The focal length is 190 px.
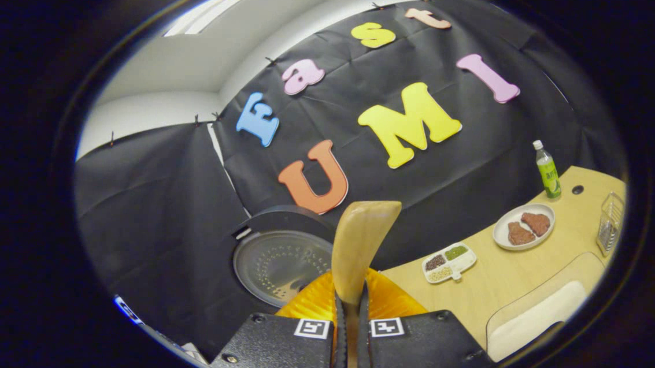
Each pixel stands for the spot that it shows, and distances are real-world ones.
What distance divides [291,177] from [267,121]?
42.1 cm

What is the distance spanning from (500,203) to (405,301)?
31.66 inches

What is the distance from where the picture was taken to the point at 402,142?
71.2 centimetres

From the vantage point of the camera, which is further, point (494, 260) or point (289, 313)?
point (494, 260)

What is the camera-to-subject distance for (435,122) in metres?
0.642

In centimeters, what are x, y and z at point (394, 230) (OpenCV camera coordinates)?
(27.9, 21.9, 72.4)

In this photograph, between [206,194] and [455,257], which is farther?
[206,194]

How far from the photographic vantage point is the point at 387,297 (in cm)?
8.5

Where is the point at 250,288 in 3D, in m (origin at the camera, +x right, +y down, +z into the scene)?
(-0.148, 0.213, 0.270)

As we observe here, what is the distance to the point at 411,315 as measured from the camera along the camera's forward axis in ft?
0.194

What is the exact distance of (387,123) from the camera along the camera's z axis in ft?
2.396

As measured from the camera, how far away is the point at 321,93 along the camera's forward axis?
85.2 centimetres

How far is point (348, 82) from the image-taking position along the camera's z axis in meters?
0.784

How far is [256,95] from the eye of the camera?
3.375 feet

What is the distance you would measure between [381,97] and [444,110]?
0.283 metres

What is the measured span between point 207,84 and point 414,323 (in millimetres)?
2876

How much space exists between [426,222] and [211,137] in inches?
56.15

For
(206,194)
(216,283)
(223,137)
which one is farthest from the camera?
(223,137)

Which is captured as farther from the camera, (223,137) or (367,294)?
(223,137)

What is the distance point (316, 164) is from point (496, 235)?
809 millimetres

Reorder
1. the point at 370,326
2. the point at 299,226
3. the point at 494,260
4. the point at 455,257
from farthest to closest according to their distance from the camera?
1. the point at 455,257
2. the point at 494,260
3. the point at 299,226
4. the point at 370,326

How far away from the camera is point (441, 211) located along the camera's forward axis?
64.7cm

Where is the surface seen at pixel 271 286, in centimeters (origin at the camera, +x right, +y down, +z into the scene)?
(-10.7, 20.9, 28.2)
